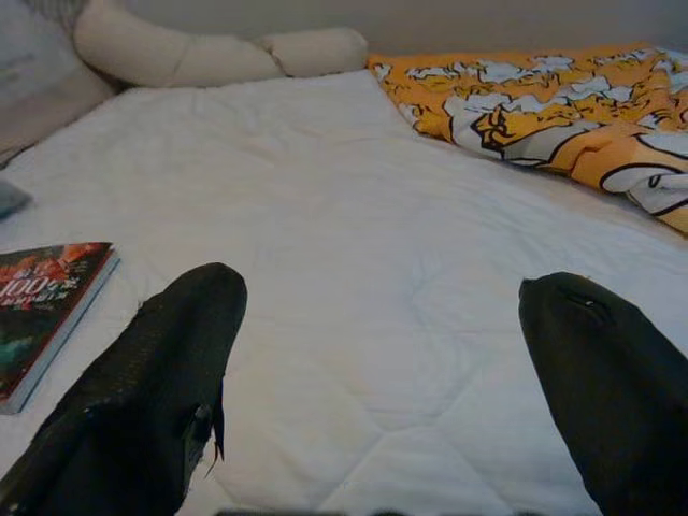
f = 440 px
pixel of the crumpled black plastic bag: Not found
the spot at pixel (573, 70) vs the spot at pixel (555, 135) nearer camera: The spot at pixel (555, 135)
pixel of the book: (43, 301)
